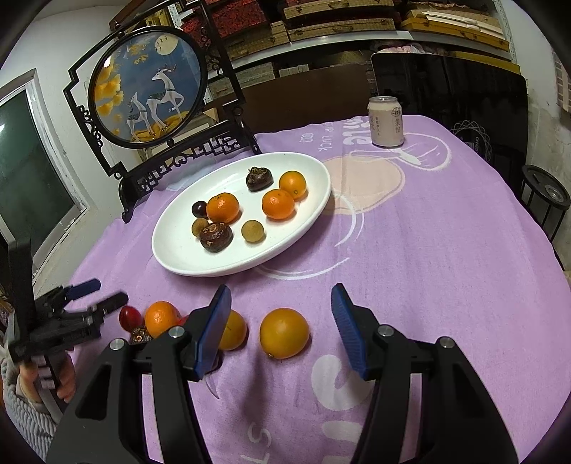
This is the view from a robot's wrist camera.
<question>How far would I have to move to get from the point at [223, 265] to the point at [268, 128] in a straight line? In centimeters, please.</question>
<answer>105.3 cm</answer>
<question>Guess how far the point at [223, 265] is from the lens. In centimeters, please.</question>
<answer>23.4 cm</answer>
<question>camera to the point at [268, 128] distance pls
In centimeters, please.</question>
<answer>109.7 cm</answer>
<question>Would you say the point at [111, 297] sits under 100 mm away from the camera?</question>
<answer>no</answer>
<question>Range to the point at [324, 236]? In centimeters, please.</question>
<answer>23.3 cm</answer>
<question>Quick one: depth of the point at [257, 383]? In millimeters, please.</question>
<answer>137 mm</answer>
